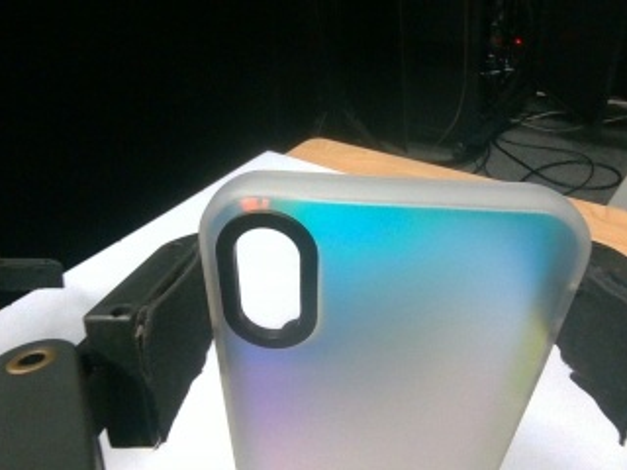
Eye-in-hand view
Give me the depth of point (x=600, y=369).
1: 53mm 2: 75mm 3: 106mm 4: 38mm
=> 2
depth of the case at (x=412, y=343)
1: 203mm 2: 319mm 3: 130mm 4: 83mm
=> 4
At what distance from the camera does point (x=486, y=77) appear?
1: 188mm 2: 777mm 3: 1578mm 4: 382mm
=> 3
